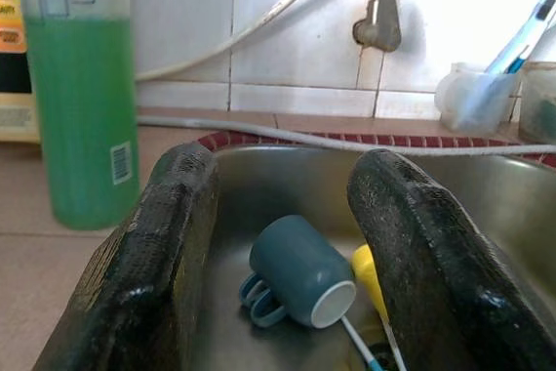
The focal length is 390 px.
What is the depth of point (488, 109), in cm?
45.3
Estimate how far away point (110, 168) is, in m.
0.245
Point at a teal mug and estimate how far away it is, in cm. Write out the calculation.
Location: (300, 280)
Opposite edges: (253, 245), (331, 323)
Span in the image = √((331 − 253)² + (323 − 245)²) = 110 px
Real span ≈ 10.6 cm
Distance = focal length × real span / span in the image = 390 × 10.6 / 110 = 37.6 cm
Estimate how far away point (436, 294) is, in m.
0.063
